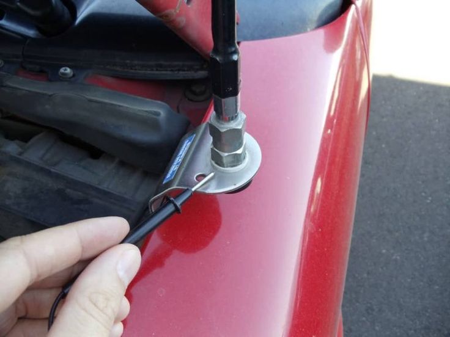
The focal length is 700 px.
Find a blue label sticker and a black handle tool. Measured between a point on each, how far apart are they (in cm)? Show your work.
Blue label sticker: at (178, 159), depth ≈ 37.6 cm
Black handle tool: at (141, 232), depth ≈ 35.0 cm
Gap across the image ≈ 4.1 cm
Depth gap = 37.6 − 35.0 = 2.6 cm
Distance = √(gap across the image² + depth gap²) = √(4.1² + 2.6²) = 4.9 cm
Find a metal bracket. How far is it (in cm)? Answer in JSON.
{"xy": [203, 166], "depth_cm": 36.7}
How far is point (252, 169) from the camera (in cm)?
36.9
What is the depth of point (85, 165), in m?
0.448
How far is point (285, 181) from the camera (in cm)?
37.7
